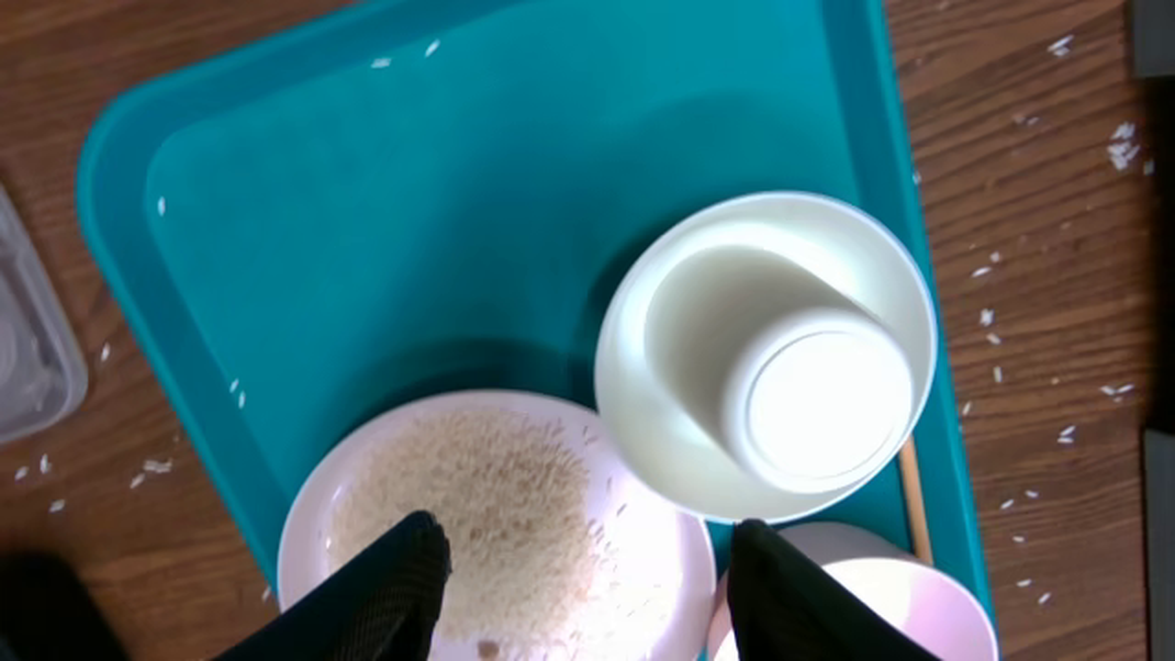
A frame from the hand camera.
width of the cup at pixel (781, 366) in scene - 5.6 centimetres
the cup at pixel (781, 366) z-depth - 16.4 centimetres
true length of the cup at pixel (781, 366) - 8.6 centimetres
